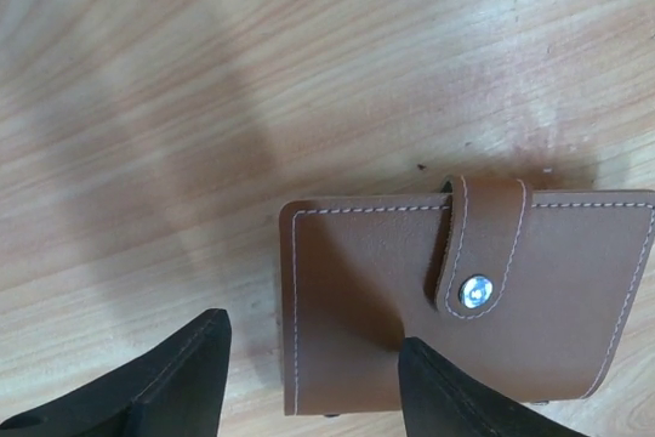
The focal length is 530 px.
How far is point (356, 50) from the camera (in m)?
0.131
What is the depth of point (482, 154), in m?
0.147
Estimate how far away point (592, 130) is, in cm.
14.7
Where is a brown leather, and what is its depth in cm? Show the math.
Pixel: (382, 254)
Edge pixels: (282, 302), (639, 280)
Apparent size = √((639 − 282)² + (302 − 280)²) = 358 px
True size ≈ 10.2 cm
Distance = focal length × true size ÷ apparent size = 530 × 10.2 ÷ 358 = 15.1 cm
